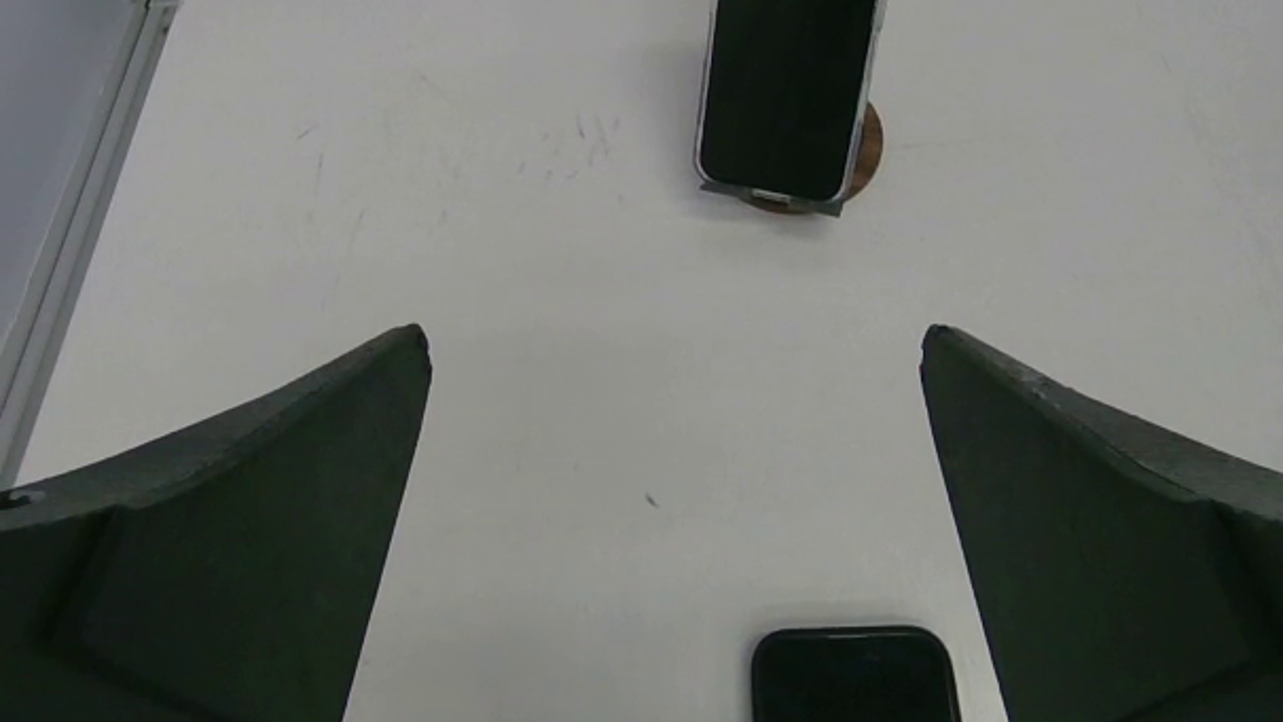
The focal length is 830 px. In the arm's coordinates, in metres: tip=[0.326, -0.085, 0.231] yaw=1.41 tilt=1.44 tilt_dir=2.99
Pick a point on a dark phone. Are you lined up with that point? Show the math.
Dark phone: at (830, 687)
Going straight down, the gripper lands at: (720, 576)
Gap right in the picture ≈ 0.041 m
Gap up in the picture ≈ -0.041 m
Picture right, in the arm's axes = (cos(yaw), sin(yaw)) = (cos(1.41), sin(1.41)) = (0.160, 0.987)
Picture up, in the arm's axes = (-sin(yaw), cos(yaw)) = (-0.987, 0.160)
Move = gap right × picture right + gap up × picture up = 0.041 × (0.160, 0.987) + (-0.041) × (-0.987, 0.160) = (0.047, 0.034) m
Goal = tip + move = (0.326, -0.085) + (0.047, 0.034) = (0.373, -0.051) m
Length of the move = √(0.047² + 0.034²) = 0.058 m
Lined up (within 0.02 m)? 0.058 ≥ 0.02, so no
